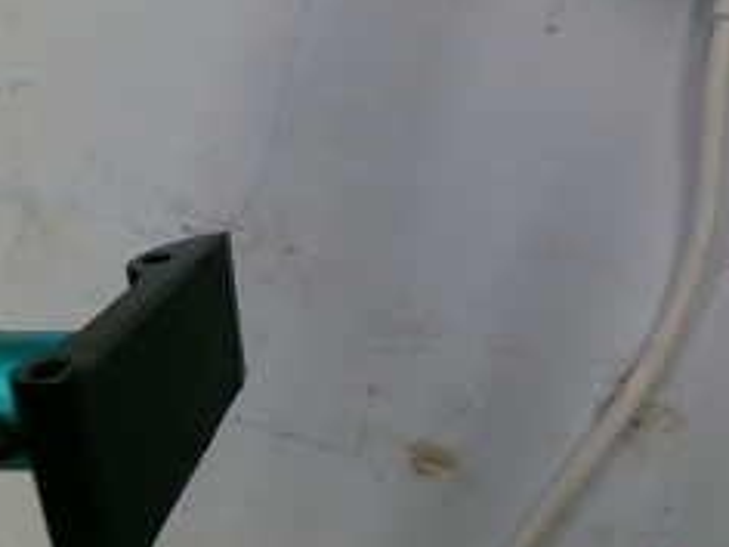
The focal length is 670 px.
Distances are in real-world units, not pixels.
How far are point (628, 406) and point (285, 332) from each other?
4.32 inches

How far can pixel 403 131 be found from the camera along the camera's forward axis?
20.7 cm

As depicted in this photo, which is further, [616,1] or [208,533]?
[208,533]

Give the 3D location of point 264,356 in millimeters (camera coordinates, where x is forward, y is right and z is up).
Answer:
(226, -32, -27)

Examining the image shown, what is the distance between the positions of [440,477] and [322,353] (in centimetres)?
5.4

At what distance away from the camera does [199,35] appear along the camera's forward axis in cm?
22.1

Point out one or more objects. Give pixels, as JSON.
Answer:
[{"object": "cable", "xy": [693, 273]}]

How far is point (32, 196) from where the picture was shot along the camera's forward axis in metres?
0.24

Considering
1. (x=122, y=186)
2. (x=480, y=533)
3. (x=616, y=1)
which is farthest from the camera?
(x=122, y=186)

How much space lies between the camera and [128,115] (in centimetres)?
23.0

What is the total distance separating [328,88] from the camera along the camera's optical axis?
0.21 m

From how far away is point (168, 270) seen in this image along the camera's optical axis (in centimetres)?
9.6

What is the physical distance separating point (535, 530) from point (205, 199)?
0.15 metres

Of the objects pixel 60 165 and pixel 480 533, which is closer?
pixel 480 533

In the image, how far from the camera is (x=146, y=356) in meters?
0.08

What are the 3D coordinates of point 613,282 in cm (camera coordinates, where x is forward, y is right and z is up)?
(19.5, 7.5, -0.3)

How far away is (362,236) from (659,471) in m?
0.12

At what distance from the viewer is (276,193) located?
21.9 cm
